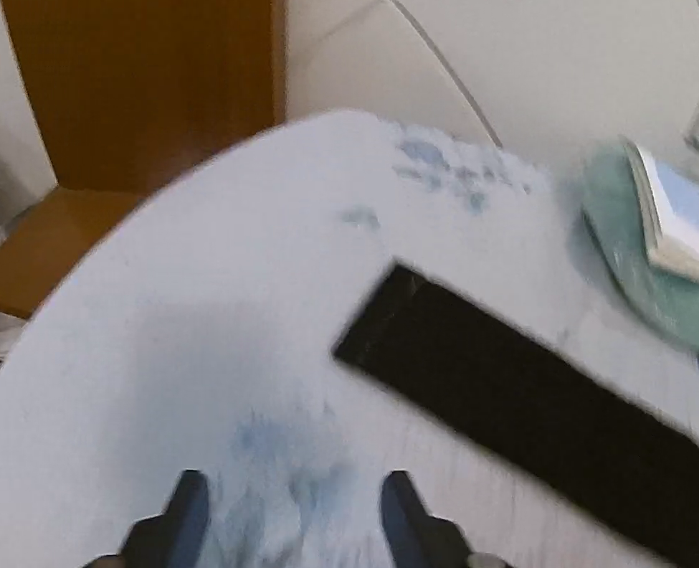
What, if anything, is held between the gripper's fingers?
nothing
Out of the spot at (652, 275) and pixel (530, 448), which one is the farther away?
spot at (652, 275)
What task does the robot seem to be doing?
It seems to be getting ready to handle the long black strip lying on the table, perhaps to pick it up or fold it.
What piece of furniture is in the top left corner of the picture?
a brown wooden chair
